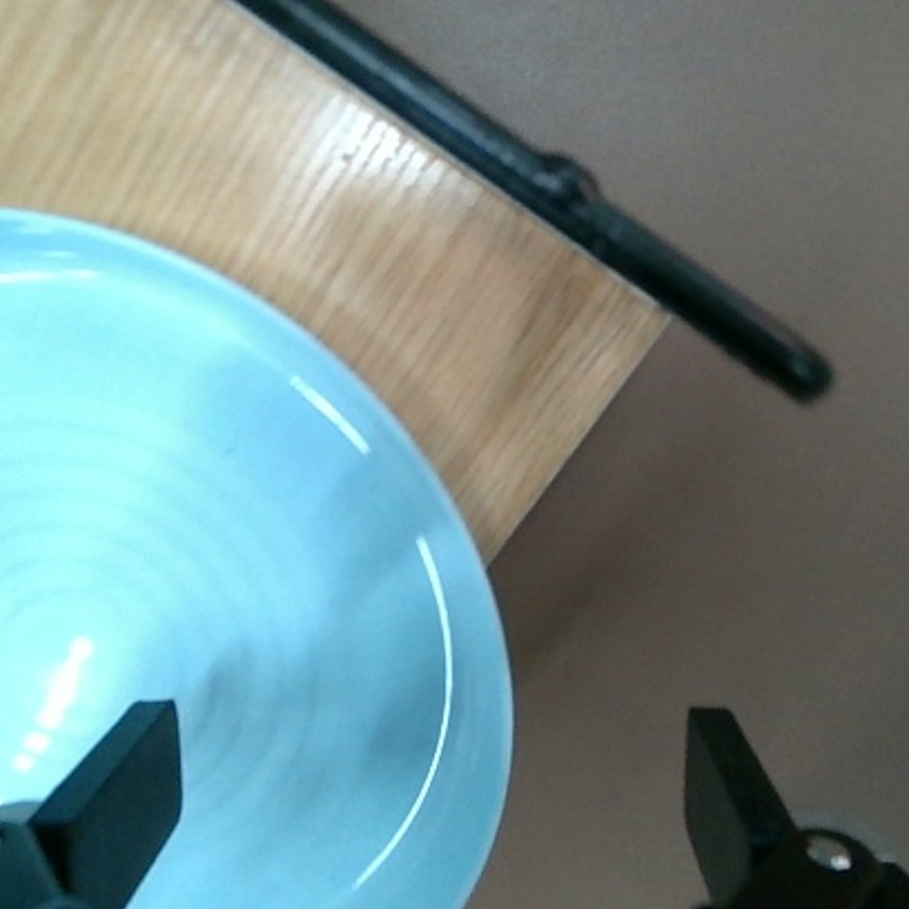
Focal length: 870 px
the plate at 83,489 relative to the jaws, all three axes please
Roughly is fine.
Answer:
Left: 69 millimeters, up: 45 millimeters, forward: 7 millimeters
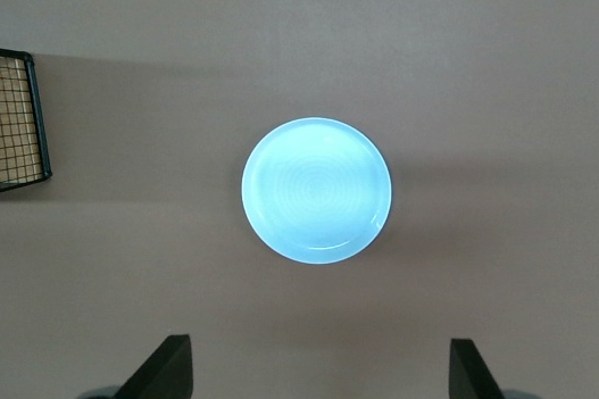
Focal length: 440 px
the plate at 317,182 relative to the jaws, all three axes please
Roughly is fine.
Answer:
Left: 31 millimeters, up: 23 millimeters, forward: 391 millimeters
